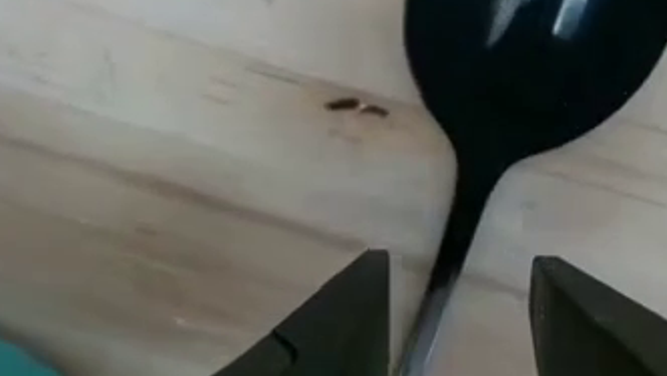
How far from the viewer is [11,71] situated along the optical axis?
11.9 cm

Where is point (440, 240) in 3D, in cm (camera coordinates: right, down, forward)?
(1.9, 0.9, 11.6)

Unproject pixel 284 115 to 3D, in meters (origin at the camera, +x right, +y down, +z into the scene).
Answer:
(-0.008, -0.012, 0.113)

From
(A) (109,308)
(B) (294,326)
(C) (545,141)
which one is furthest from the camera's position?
(A) (109,308)

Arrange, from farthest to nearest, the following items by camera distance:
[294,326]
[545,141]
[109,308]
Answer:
[109,308] → [545,141] → [294,326]

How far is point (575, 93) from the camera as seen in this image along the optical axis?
96 millimetres

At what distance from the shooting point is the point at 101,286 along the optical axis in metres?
0.13

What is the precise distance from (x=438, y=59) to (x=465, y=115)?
0.01 meters

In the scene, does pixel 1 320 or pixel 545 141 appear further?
pixel 1 320

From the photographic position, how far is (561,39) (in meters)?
0.09

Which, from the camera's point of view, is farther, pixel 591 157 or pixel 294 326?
pixel 591 157

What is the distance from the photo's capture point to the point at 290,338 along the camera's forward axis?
0.07 m

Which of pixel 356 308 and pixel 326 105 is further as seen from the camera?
pixel 326 105

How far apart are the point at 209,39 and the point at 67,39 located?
25 millimetres

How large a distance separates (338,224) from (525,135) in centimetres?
3.7

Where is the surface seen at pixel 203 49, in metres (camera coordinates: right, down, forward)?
(-0.021, -0.023, 0.112)

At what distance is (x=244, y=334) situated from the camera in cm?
12.8

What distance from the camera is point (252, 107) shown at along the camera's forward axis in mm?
114

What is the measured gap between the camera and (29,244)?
130mm

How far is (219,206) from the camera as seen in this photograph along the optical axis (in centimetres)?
12.1

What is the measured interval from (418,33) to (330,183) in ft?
0.10

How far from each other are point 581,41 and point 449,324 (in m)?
0.06

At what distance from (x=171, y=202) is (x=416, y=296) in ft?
0.16
